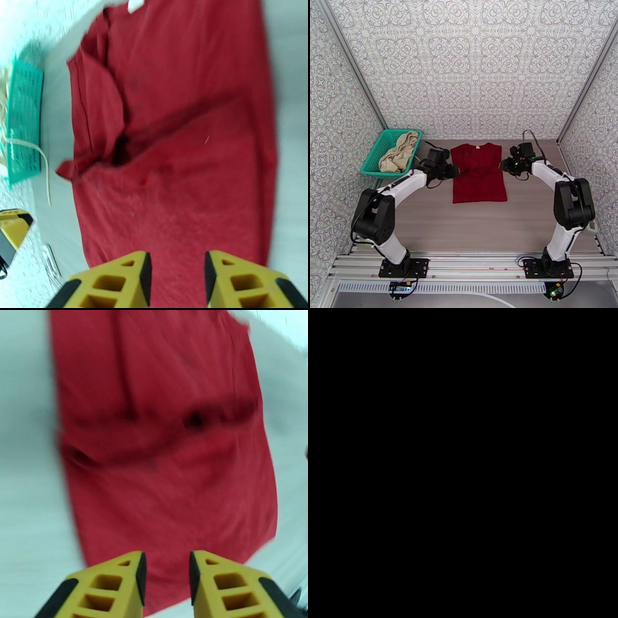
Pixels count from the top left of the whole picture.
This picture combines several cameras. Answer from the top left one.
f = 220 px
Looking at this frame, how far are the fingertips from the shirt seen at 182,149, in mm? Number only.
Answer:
113
